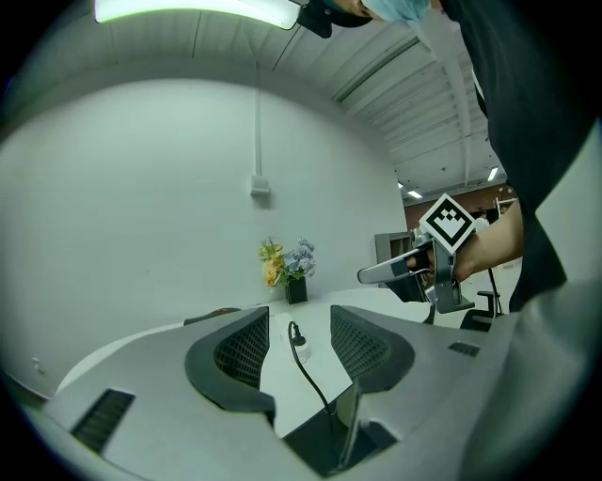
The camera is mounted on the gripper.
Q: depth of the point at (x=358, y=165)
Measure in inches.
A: Around 50.3 inches.
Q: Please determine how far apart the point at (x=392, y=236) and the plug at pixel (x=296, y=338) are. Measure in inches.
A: My estimate is 51.2 inches.
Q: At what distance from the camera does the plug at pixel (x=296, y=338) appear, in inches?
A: Close to 12.2 inches.
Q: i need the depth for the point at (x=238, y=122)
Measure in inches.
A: The camera is 27.4 inches from the point at (x=238, y=122).
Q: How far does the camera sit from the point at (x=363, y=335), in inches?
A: Maybe 2.9 inches.
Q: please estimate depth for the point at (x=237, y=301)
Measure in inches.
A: I'd estimate 24.1 inches.
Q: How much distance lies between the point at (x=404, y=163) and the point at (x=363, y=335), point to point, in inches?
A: Roughly 154.6 inches.
